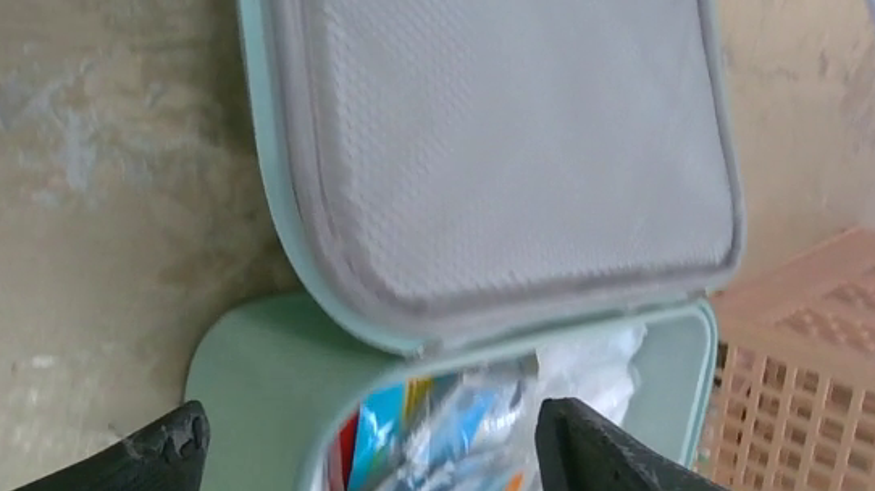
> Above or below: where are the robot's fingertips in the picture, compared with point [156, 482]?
Above
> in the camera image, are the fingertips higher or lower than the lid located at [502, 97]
Lower
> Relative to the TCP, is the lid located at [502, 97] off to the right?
Yep
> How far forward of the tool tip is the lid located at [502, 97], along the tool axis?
12.3 centimeters
